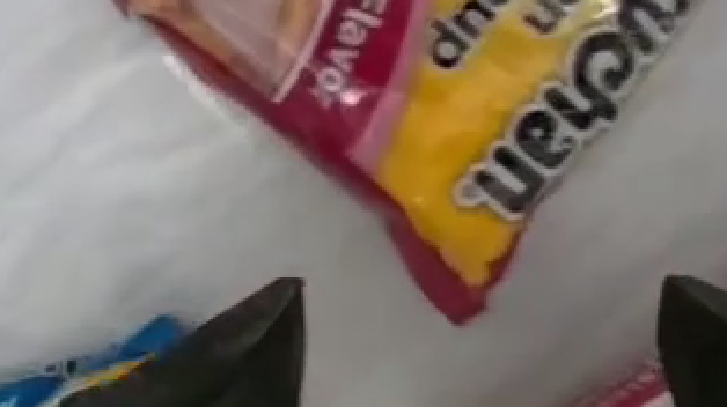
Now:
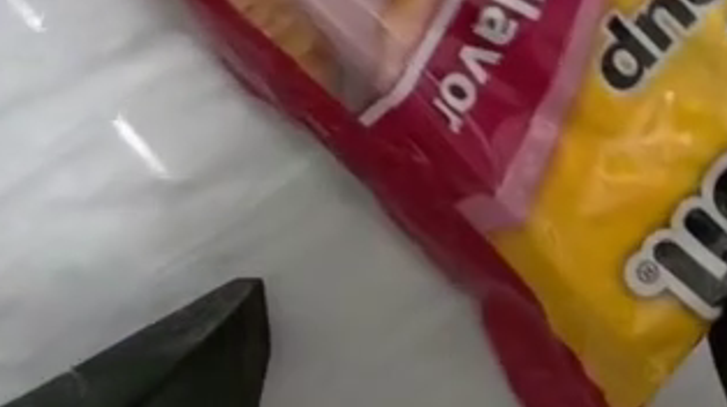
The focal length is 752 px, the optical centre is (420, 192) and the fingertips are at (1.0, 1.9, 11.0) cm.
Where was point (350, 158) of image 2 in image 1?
[274, 124]
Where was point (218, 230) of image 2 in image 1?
[198, 175]
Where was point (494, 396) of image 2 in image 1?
[399, 281]
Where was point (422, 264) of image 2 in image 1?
[340, 192]
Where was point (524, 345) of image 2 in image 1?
[411, 246]
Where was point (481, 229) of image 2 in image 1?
[363, 169]
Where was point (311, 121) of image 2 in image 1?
[243, 102]
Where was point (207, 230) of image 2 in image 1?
[190, 176]
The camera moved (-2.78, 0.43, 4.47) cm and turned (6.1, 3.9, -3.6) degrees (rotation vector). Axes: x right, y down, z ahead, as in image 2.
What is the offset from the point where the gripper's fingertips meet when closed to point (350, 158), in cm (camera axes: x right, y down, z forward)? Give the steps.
Match in image 1: (274, 124)
Lens distortion: small
With the camera's turn undone = (274, 124) rotated by (-6.1, -3.9, 3.6) degrees = (223, 193)
Parallax in x = 223 - 350 = -127 px
Pixels from centre = 223 - 420 = -197 px
Depth = (focal length · move right - pixels from centre · move ahead) / parallax = (752 · (-2.78) - (-197) · 4.47) / (-127) = (-2090.56 - (-880.59)) / (-127) = -1209.97 / (-127) = 9.5 cm
Right of the camera = (x - centre x) · depth / focal length = (350 - 420) · 9.5 / 752 = -0.9 cm
Down from the camera = (y - centre y) · depth / focal length = (158 - 192) · 9.5 / 752 = -0.4 cm
Offset = (right, down, depth) - fingertips = (-0.9, -0.4, 9.5) - (1.0, 1.9, 11.0) = (-1.9, -2.3, -1.5) cm
Is that point where the fingertips would close? no
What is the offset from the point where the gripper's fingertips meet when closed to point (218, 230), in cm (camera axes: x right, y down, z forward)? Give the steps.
Match in image 1: (198, 175)
Lens distortion: small
With the camera's turn undone = (198, 175) rotated by (-6.1, -3.9, 3.6) degrees = (140, 240)
Parallax in x = 140 - 218 = -78 px
Pixels from centre = 140 - 420 = -280 px
Depth = (focal length · move right - pixels from centre · move ahead) / parallax = (752 · (-2.78) - (-280) · 4.47) / (-78) = (-2090.56 - (-1251.6)) / (-78) = -838.96 / (-78) = 10.8 cm
Right of the camera = (x - centre x) · depth / focal length = (218 - 420) · 10.8 / 752 = -2.9 cm
Down from the camera = (y - centre y) · depth / focal length = (230 - 192) · 10.8 / 752 = 0.5 cm
Offset = (right, down, depth) - fingertips = (-2.9, 0.5, 10.8) - (1.0, 1.9, 11.0) = (-3.9, -1.4, -0.2) cm
Is that point where the fingertips would close? maybe
